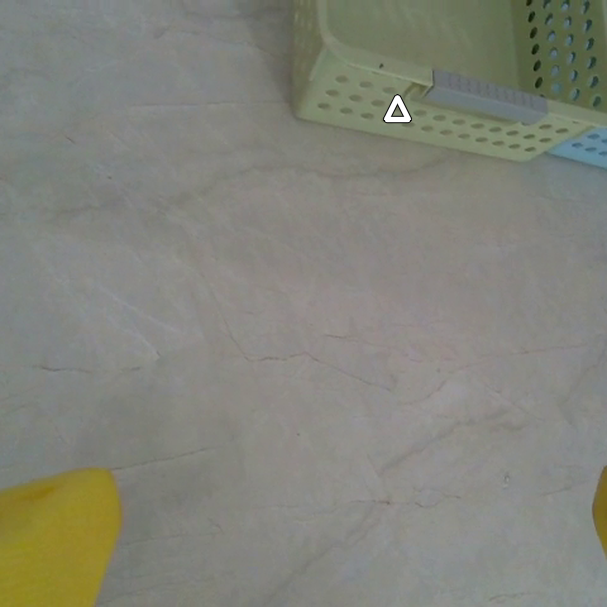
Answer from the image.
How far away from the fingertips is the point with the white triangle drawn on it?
10 inches from the fingertips.
